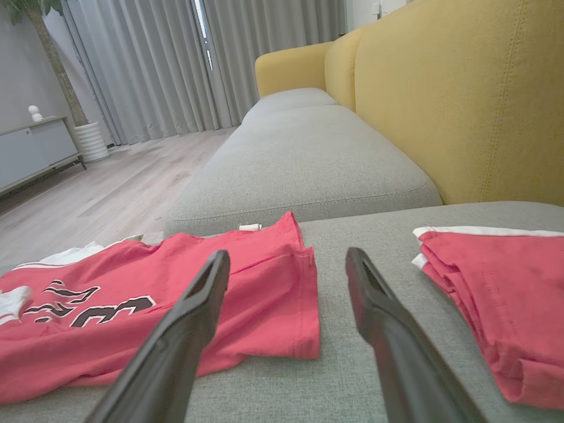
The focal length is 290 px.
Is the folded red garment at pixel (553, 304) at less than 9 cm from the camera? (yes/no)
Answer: no
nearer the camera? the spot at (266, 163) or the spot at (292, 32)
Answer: the spot at (266, 163)
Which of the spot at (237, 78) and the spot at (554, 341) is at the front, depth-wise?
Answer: the spot at (554, 341)
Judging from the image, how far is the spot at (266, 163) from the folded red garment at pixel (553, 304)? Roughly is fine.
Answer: 58 cm
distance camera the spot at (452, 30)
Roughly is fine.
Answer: 51 cm
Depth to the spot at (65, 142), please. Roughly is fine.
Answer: 254 cm
